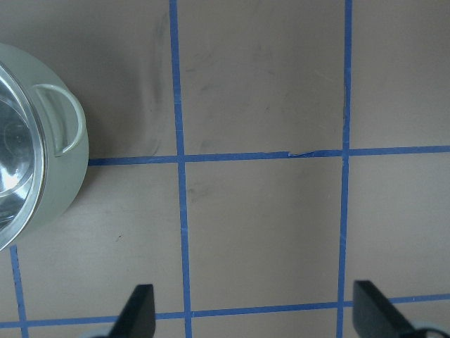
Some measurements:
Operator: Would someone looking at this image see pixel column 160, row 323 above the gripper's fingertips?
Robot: No.
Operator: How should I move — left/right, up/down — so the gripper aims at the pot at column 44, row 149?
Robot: Centering the claw on the pot means moving it 19.0 cm left and 6.3 cm up.
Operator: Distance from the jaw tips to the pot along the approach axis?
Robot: For the fingertips to be even with the pot, the arm must advance 16.3 cm.
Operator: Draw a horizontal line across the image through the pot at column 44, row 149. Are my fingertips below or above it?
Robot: The fingertips appear below the pot at column 44, row 149 in the image.
